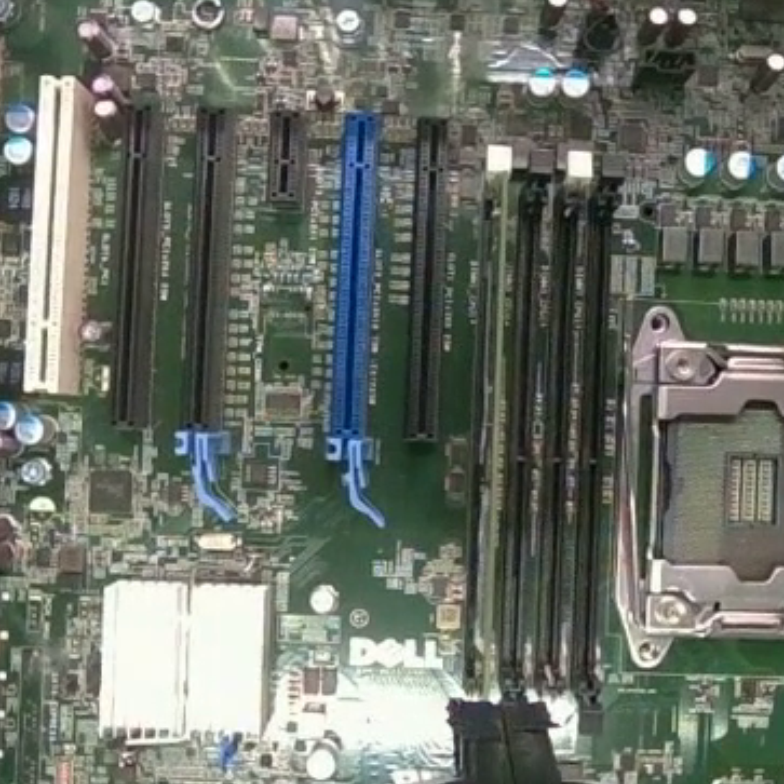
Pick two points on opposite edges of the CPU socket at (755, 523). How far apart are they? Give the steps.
True size ≈ 8.3 cm
Opposite edges: (752, 637), (762, 346)
Size in the image = sqrt((762 - 752)^2 + (637 - 346)^2) = 291 px
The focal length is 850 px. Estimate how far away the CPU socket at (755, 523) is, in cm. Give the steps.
Distance = focal length * true size / size in the image = 850 * 8.3 / 291 = 24.2 cm
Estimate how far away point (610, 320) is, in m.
0.244
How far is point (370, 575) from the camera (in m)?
0.242
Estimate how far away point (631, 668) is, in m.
0.244
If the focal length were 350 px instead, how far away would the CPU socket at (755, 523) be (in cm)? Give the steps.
Distance = focal length * true size / size in the image = 350 * 8.3 / 291 = 10.0 cm
